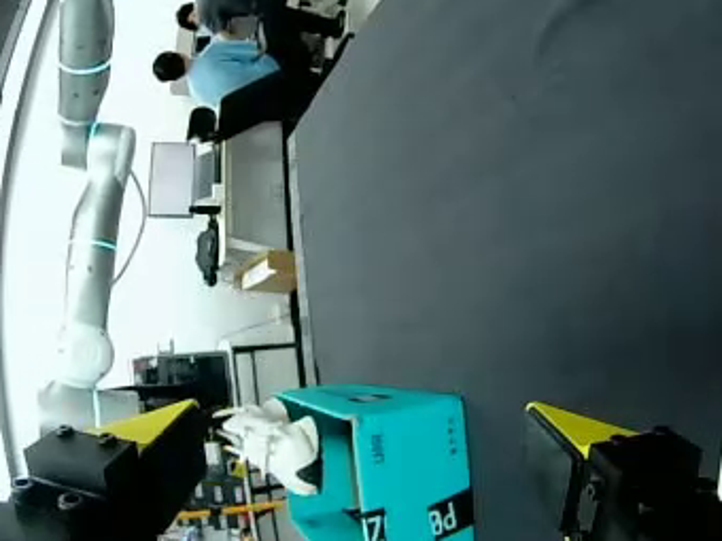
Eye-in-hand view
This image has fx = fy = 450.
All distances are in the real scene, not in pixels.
Can you measure the point at (255, 497) to the point at (563, 217)? -> 342.5cm
Can you measure the point at (508, 412) to the point at (536, 289)? -> 14.9cm
Can you measure the point at (224, 391) to the point at (345, 461)? -> 204.0cm
What is the depth value of the point at (313, 300)? -> 109.4cm
distance from camera to the point at (255, 497)? -> 311.7cm
Work out how far the point at (563, 217) is from the camera's viewpoint. -> 40.3cm
Tell which is farther away: the point at (345, 461) or the point at (508, 412). -> The point at (345, 461)
